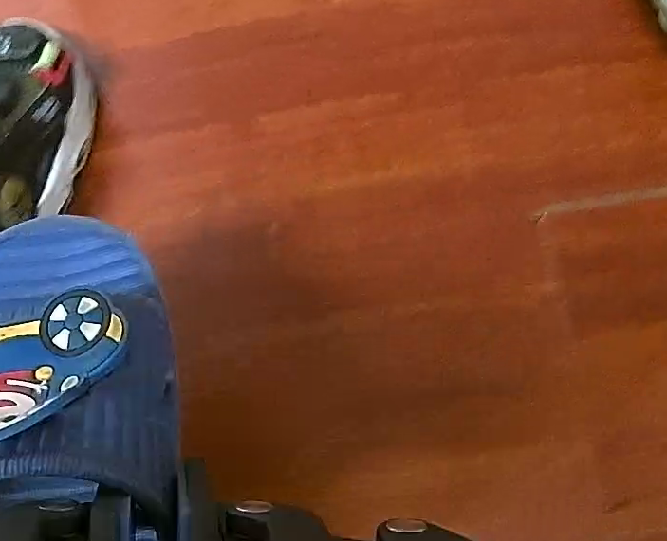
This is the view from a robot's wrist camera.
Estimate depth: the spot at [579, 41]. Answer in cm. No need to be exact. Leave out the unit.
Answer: 32
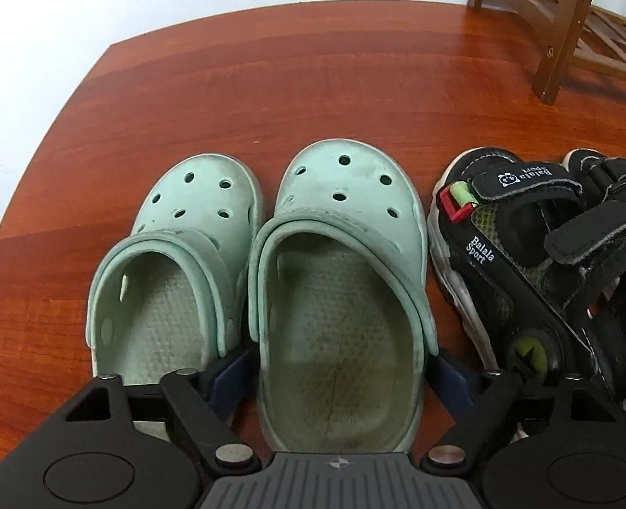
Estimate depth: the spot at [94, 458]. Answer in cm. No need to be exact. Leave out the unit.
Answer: 5
